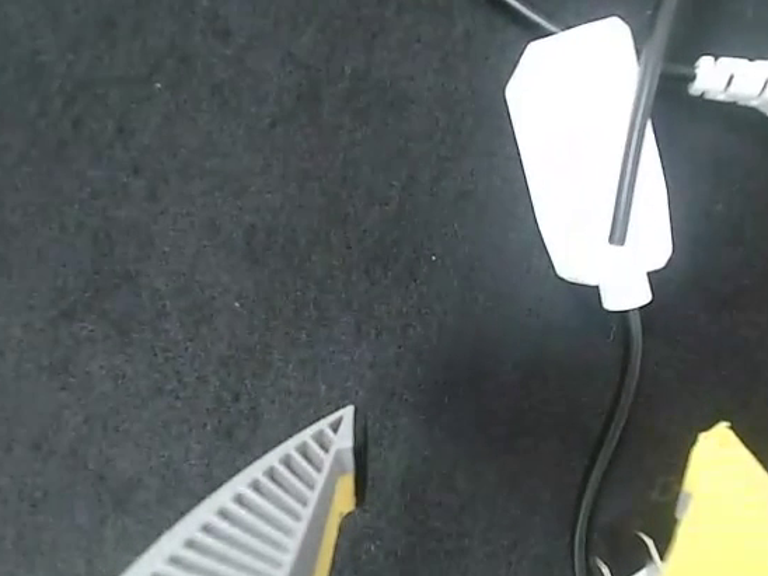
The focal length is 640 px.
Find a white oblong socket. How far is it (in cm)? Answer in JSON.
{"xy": [590, 156], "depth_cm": 12.3}
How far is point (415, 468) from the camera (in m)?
0.16
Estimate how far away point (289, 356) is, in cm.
15.5
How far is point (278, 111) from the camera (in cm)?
15.0
